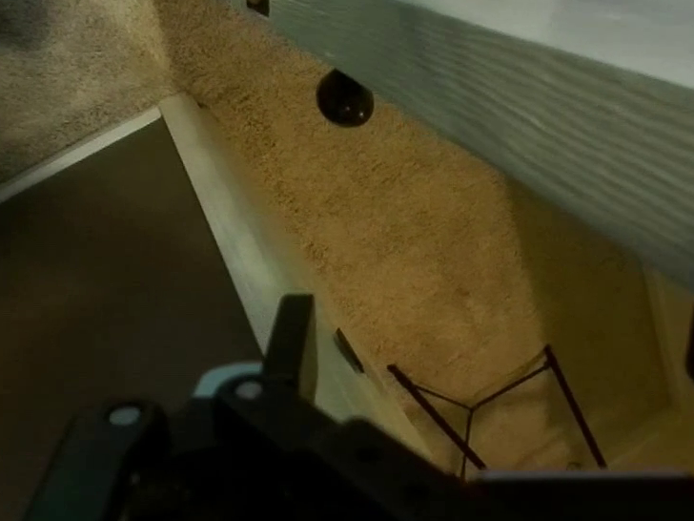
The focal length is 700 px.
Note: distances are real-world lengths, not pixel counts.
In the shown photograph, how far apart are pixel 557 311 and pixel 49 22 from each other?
4.771 feet

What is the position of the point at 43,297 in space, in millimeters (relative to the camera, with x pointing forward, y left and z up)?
(873, 370, -44)

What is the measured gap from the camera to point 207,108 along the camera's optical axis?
136.7cm

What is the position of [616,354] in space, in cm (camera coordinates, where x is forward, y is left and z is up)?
(212.6, -82.7, -28.8)

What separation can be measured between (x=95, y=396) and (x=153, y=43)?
831mm

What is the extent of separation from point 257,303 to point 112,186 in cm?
54.4

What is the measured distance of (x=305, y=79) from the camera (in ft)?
4.659

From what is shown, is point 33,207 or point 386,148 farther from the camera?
point 386,148

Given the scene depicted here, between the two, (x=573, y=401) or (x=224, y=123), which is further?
(x=573, y=401)

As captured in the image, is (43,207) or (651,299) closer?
(43,207)

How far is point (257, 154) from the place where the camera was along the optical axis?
1.458m

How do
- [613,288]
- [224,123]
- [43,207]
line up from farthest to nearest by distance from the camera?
[613,288], [224,123], [43,207]

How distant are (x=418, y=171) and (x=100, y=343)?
1.025 m

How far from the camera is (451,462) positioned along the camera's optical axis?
2.083 meters

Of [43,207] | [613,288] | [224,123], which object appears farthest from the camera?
[613,288]

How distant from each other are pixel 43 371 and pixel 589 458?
2.000 meters

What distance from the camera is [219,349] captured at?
0.626 meters

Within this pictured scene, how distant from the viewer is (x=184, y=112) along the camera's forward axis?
1.230 m

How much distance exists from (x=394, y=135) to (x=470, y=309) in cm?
56.7

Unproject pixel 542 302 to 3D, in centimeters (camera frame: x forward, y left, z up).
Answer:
(194.0, -54.8, -11.8)

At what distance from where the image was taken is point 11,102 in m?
1.246

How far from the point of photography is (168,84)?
1.329 meters

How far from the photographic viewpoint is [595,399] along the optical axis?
2.186m
